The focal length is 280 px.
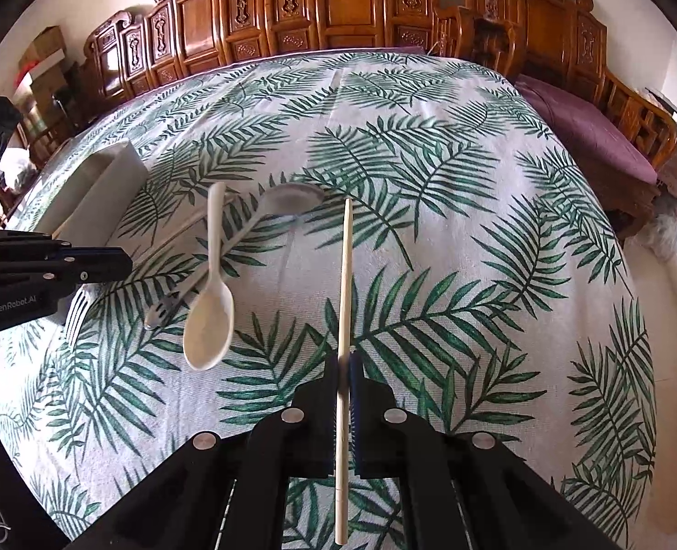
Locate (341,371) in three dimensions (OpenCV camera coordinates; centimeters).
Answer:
(0.1, 4.0, 11.2)

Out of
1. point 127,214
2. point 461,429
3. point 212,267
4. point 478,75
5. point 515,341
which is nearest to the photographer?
point 461,429

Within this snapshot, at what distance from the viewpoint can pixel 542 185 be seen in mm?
204

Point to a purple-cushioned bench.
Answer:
[596,133]

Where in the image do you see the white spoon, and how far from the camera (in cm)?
[209, 312], 14.9 cm

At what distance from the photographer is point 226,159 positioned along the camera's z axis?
9.90 inches

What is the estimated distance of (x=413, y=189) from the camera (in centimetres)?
20.4

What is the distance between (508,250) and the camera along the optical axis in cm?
16.8

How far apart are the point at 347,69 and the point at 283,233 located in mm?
372

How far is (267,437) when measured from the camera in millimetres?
67

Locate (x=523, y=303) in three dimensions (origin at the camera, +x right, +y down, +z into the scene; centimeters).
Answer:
(11.4, 1.6, 14.7)

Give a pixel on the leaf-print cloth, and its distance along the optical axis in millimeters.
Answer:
(482, 266), 163 millimeters

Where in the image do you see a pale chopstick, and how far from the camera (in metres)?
(344, 275), 0.150 metres

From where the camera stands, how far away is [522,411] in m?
0.114

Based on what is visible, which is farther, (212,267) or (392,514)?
(212,267)

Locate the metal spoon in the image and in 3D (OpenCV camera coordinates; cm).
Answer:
(280,201), at (-4.4, -5.5, 20.5)

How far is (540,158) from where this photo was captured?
0.752 ft

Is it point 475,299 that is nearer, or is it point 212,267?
point 475,299

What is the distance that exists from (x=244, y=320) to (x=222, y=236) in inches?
2.85

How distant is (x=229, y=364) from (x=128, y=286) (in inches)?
4.74

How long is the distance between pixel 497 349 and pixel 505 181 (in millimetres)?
155

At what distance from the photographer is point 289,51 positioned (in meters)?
0.904
